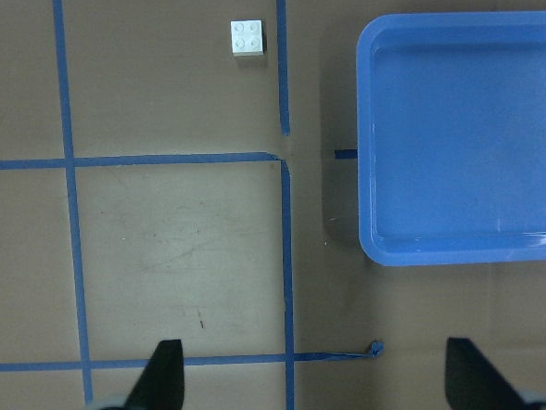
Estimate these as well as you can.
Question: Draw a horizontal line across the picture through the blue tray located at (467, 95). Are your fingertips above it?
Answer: No.

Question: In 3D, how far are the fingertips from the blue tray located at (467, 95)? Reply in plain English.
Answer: Straight-line range from the fingertips to the blue tray located at (467, 95): 16.1 inches.

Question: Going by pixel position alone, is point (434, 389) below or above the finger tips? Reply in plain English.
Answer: In the image, point (434, 389) is below the finger tips.

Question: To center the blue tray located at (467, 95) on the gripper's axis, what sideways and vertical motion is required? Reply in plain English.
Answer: The alignment correction needed for the blue tray located at (467, 95) in the gripper frame is 7.5 inches to the right and 4.9 inches up.

